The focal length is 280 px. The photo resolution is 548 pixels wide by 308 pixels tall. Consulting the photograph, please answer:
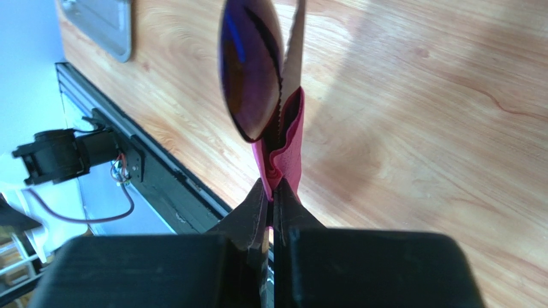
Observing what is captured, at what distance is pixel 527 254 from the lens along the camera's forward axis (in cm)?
18.0

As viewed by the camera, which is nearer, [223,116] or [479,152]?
[479,152]

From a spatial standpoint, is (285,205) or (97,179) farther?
(97,179)

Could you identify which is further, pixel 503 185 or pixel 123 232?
pixel 123 232

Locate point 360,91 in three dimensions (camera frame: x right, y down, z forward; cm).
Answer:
(7.1, -4.9, 21.9)

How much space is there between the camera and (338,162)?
0.251 metres

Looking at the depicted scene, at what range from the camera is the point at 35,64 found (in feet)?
2.132

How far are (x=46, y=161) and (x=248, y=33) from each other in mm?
521

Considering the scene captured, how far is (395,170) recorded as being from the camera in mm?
219

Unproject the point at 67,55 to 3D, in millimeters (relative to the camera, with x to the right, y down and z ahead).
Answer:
(-459, -221, 616)

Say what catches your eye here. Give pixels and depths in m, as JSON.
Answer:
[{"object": "dark-purple spoon bowl", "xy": [251, 71], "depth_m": 0.075}]

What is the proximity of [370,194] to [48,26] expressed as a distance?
0.760m

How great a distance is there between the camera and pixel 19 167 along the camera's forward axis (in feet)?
1.426

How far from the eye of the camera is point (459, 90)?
17.7 centimetres

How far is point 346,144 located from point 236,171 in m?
0.158

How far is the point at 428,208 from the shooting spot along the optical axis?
21.2cm

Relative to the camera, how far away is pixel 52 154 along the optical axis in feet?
1.471

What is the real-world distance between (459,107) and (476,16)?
0.177 ft
